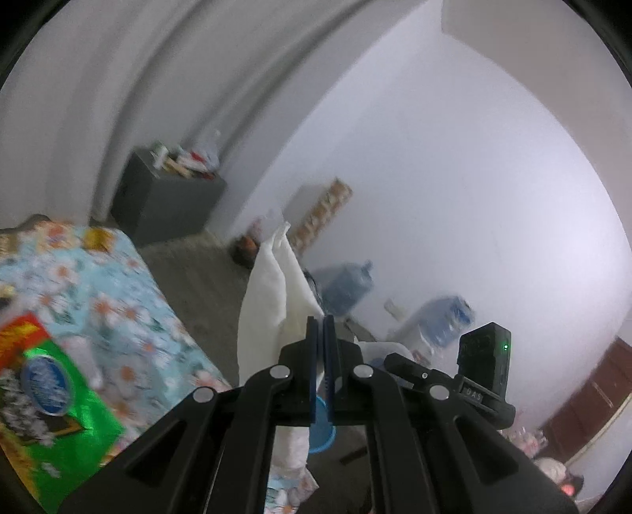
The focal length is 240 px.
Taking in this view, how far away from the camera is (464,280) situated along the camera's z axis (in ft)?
5.447

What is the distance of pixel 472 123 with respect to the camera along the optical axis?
4.577ft

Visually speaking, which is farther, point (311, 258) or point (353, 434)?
point (311, 258)

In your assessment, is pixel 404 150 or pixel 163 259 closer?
pixel 163 259

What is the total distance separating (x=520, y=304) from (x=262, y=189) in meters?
2.261

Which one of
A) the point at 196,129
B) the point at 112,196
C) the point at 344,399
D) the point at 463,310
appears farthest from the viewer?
the point at 463,310

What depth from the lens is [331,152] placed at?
1793 mm

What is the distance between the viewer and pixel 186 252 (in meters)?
1.278

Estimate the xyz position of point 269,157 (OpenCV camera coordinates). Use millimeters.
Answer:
(-286, -663, 1392)

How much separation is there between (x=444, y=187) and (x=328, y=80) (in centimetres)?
112.0

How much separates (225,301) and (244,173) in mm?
820

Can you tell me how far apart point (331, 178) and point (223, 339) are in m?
1.408

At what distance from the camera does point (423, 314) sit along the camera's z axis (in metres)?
1.808

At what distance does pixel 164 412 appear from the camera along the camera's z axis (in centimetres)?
21.8

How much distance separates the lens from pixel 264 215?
5.864 feet

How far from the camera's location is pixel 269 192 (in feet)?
5.335

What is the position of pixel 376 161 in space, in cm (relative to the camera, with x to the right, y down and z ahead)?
(46.3, -79.1, 170.2)
